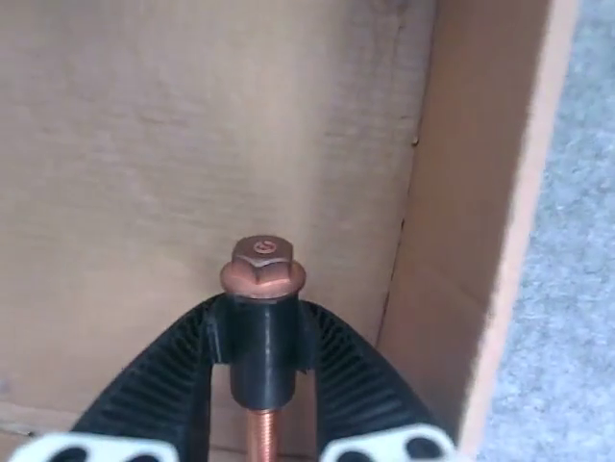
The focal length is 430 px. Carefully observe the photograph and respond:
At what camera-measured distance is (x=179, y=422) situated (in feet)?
0.270

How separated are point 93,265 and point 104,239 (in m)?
0.010

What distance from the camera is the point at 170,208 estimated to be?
148 mm

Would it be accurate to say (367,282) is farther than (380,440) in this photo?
Yes

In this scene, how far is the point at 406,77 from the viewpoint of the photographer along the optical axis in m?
0.140

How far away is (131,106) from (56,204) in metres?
0.043

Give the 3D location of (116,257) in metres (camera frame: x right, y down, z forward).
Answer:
(-0.069, 0.009, 0.151)

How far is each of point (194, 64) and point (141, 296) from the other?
8.1 centimetres

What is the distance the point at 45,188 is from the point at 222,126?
2.55 inches

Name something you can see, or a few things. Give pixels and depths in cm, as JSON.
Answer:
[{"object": "copper hex-head bolt", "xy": [261, 269], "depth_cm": 10.5}, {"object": "short black plastic sleeve", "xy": [260, 351], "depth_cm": 11.2}]

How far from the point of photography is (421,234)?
0.416ft

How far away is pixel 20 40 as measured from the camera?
0.143 meters

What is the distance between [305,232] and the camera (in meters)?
0.147

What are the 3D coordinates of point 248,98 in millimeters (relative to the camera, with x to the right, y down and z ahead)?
(-22, -44, 142)

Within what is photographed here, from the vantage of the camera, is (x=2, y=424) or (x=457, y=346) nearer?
(x=457, y=346)

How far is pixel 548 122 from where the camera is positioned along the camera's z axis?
7.7cm

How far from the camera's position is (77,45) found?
143mm
